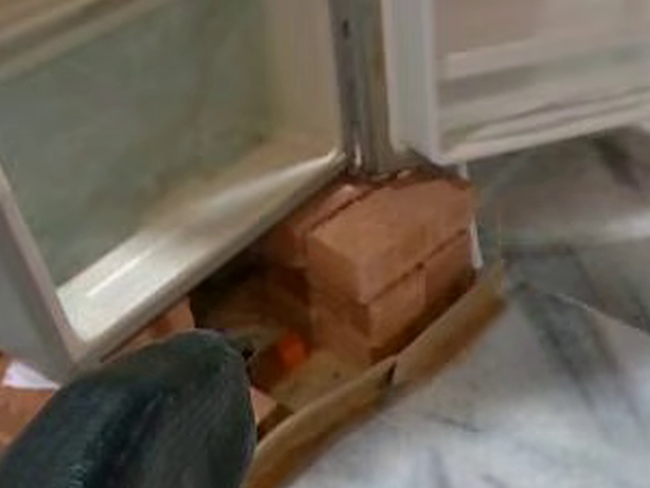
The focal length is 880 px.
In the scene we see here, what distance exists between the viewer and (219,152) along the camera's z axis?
986mm

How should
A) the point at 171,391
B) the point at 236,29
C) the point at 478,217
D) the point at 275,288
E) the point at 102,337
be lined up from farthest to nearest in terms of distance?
1. the point at 478,217
2. the point at 275,288
3. the point at 236,29
4. the point at 102,337
5. the point at 171,391

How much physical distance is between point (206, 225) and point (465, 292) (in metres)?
0.35

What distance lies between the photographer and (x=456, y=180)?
103.9 cm

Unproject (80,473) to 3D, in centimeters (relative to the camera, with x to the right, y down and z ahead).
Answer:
(-1.8, 1.7, 6.7)

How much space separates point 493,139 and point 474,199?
0.14 meters

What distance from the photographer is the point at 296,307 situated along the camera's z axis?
1.08 meters

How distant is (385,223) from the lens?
0.99 m

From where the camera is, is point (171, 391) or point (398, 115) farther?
point (398, 115)

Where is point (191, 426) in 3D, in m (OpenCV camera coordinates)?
(-0.012, 0.017, 0.083)

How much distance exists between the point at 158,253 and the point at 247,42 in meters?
0.24

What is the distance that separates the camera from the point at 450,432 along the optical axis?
975mm

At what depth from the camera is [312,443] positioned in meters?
0.97

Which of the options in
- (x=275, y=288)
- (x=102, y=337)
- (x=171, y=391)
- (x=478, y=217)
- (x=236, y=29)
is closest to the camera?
(x=171, y=391)

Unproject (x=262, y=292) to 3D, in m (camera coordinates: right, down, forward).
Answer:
(-0.077, 0.062, 1.120)

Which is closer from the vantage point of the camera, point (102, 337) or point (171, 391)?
point (171, 391)

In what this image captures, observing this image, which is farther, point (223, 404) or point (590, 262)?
point (590, 262)

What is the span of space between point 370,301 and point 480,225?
13.68 inches

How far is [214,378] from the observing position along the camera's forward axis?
0.296 ft

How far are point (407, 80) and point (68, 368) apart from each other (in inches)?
16.55

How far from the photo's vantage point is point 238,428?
0.328 feet

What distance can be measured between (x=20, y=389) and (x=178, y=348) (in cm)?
80.4

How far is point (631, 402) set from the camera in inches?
38.60
